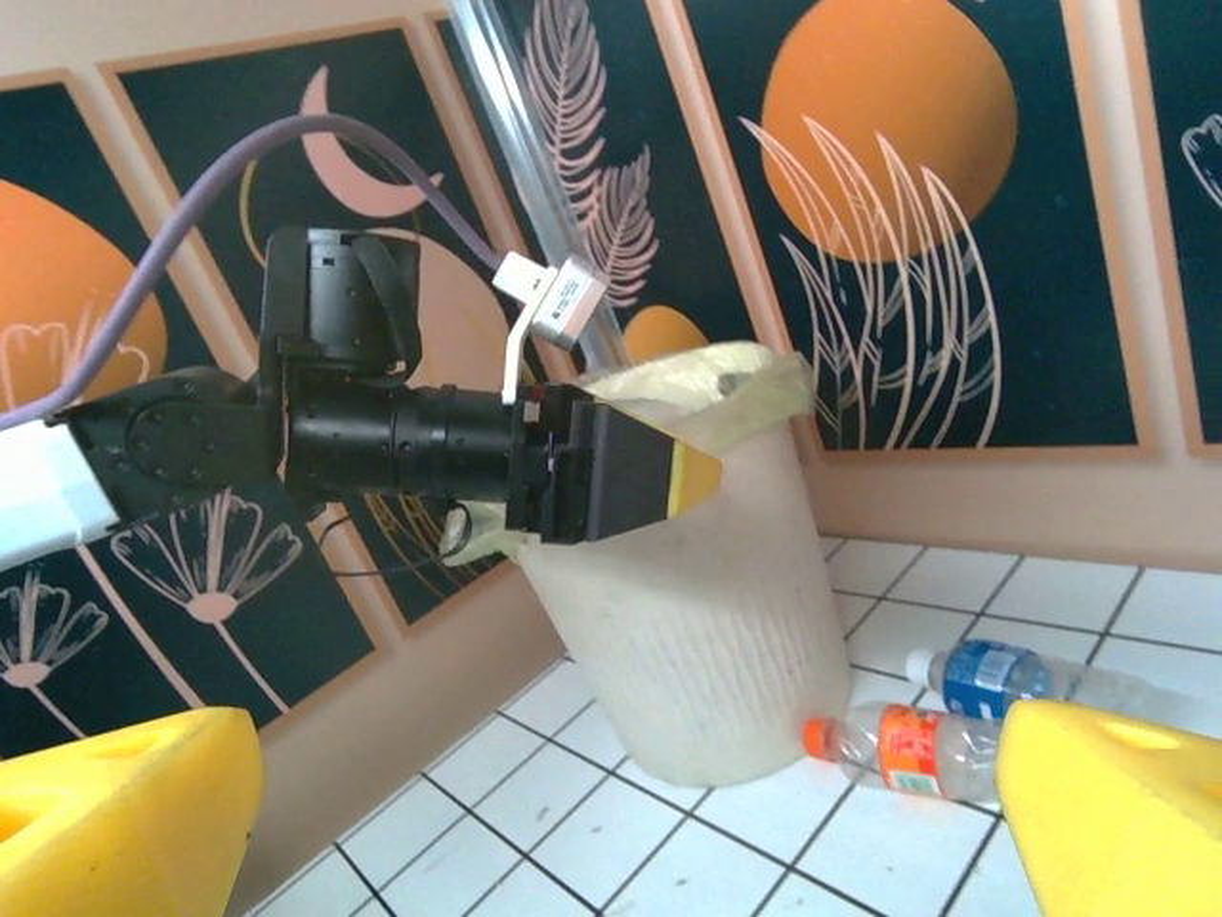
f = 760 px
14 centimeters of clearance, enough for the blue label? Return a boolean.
true
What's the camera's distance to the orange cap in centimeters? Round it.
~58 centimeters
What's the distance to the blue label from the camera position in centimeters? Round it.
~52 centimeters
